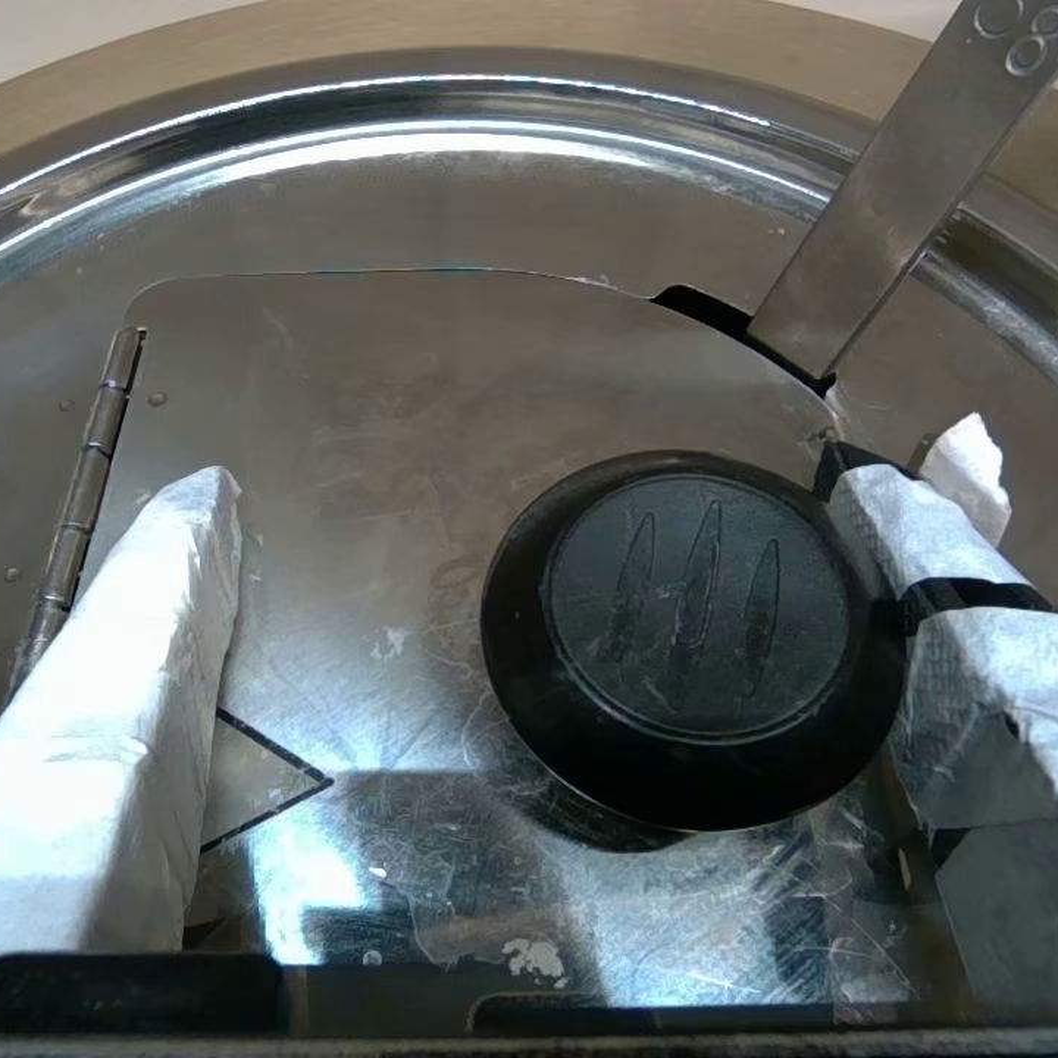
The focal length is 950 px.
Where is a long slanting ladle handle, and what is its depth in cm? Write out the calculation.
Position in the image: (907, 162)
Edges: (878, 128), (967, 196)
Span in pixels = √((967 − 878)² + (196 − 128)²) = 112 px
True span ≈ 1.4 cm
Distance = focal length × true span / span in pixels = 950 × 1.4 / 112 = 11.9 cm
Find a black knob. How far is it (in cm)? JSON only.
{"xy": [694, 619], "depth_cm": 9.3}
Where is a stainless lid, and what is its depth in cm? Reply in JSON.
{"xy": [422, 382], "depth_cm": 13.4}
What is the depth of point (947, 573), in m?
0.097
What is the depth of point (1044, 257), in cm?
13.8
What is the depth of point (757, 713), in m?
0.088
